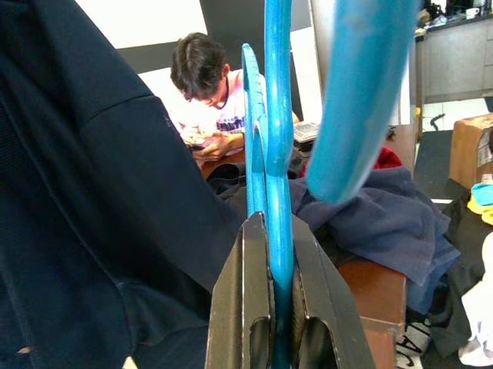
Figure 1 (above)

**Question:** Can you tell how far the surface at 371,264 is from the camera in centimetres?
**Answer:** 35.4

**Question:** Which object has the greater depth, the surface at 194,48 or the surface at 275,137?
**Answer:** surface at 194,48

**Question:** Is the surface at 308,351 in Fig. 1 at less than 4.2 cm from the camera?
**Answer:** No

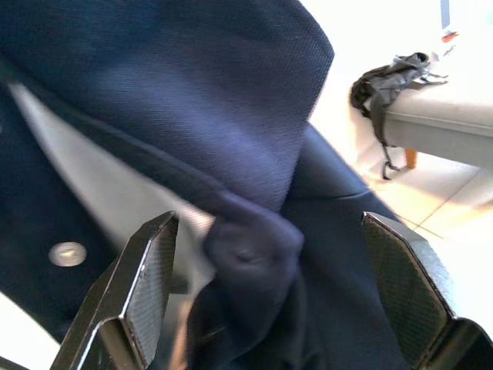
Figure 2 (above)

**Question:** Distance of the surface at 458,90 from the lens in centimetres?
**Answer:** 90.1

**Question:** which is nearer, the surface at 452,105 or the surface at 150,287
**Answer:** surface at 150,287

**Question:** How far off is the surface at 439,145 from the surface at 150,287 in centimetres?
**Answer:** 101.7

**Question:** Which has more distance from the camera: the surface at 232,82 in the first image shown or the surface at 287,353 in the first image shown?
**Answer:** surface at 232,82 in the first image shown

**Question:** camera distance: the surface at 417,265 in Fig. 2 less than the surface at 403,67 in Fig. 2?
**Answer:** Yes

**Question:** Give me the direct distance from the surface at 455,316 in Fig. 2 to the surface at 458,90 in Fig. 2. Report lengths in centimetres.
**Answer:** 105.5

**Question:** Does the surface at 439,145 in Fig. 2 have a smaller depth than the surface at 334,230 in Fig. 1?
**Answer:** No

